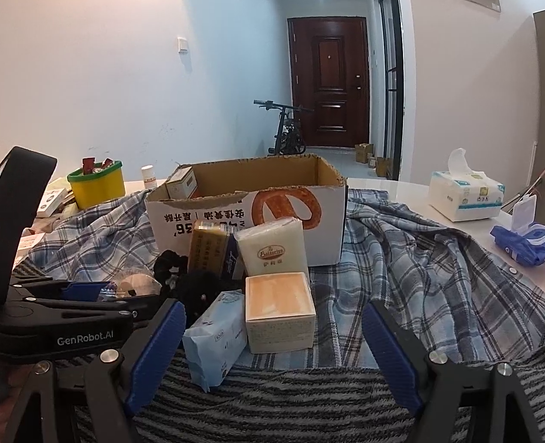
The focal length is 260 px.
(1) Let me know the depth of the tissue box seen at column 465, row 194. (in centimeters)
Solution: About 34.5 centimeters.
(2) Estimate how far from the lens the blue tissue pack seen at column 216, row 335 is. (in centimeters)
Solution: About 15.6 centimeters.
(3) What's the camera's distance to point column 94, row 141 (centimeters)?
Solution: About 78.7 centimeters.
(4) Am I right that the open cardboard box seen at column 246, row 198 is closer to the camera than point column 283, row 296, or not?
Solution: No.
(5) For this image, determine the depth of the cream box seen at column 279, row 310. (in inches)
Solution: About 7.2 inches.
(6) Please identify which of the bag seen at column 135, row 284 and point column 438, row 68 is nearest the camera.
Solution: The bag seen at column 135, row 284.
